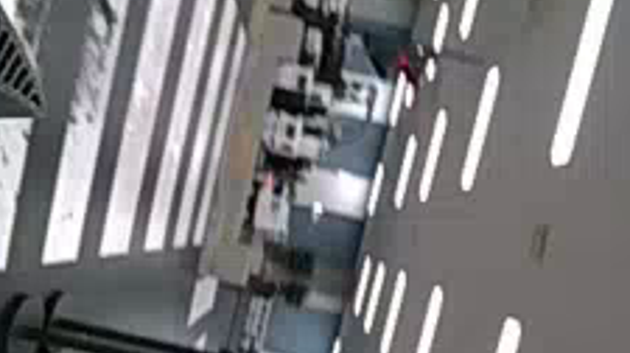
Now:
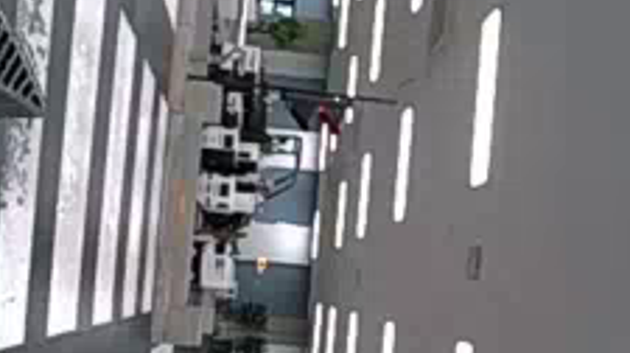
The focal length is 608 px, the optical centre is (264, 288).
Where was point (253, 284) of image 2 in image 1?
[305, 230]
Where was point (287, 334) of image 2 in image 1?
[331, 285]
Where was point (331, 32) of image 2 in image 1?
out of view
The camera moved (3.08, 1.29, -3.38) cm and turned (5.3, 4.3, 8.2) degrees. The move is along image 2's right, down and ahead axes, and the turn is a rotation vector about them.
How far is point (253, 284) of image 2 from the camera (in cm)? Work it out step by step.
Match in image 1: (305, 230)
Lens distortion: small
Without the rotation = (305, 230) rotated by (-5.3, -4.3, -8.2) degrees = (255, 284)
Disparity in x = 255 − 253 = 2 px, too small to triangulate
Depth ≈ 1025.4 cm
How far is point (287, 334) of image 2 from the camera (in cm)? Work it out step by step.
Match in image 1: (331, 285)
Lens distortion: small
Without the rotation = (331, 285) rotated by (-5.3, -4.3, -8.2) degrees = (288, 335)
Disparity in x = 288 − 287 = 1 px, too small to triangulate
Depth ≈ 1035.8 cm
